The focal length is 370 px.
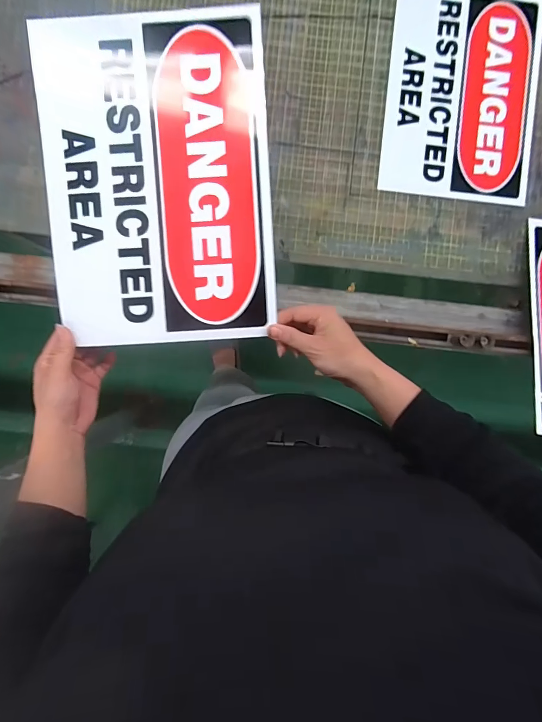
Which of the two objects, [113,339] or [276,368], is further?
[276,368]

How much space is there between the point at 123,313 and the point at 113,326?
1.9 cm

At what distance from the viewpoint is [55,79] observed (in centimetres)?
38.4

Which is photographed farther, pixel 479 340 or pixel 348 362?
pixel 479 340

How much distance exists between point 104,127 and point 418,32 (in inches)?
22.14

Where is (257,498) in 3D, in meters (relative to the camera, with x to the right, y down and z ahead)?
(-0.011, 0.107, 0.296)

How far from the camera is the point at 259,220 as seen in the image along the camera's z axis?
1.352 feet

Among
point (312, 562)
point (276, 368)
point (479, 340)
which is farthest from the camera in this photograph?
point (276, 368)

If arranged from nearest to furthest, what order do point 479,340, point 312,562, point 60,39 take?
point 312,562 → point 60,39 → point 479,340

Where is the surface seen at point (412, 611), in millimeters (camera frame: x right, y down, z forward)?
(84, 149, 231)

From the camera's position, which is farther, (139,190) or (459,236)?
(459,236)

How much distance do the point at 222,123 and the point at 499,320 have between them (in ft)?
1.744

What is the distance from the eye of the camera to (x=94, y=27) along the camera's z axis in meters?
0.374

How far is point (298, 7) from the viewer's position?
1.933 ft

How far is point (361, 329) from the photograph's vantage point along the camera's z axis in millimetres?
619

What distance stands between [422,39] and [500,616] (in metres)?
0.792

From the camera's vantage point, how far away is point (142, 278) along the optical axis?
415 mm

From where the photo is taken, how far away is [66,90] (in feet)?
1.266

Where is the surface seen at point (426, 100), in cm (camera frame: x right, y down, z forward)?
(26.2, -44.2, 60.5)

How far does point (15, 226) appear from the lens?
0.583 m

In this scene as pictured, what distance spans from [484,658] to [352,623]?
0.072m

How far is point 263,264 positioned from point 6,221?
1.522ft

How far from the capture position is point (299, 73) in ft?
1.948
